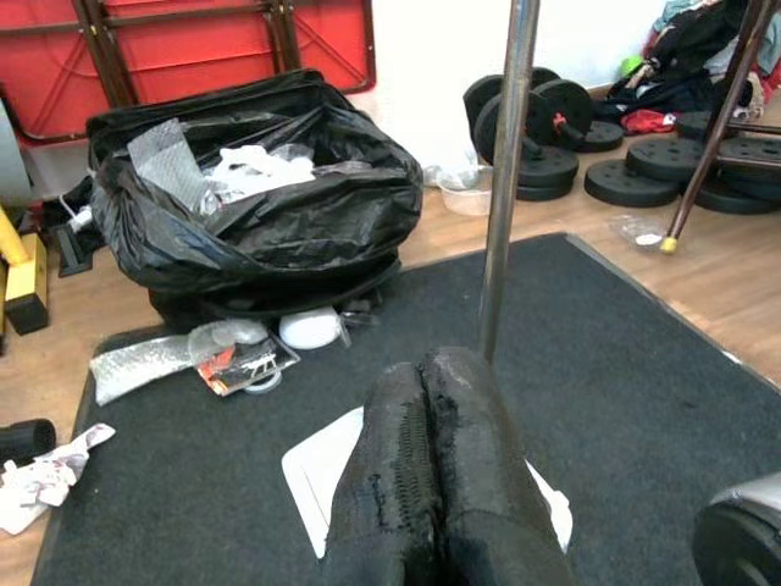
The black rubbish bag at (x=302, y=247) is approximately 486 mm in width.
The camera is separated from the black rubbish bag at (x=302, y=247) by 771 mm.
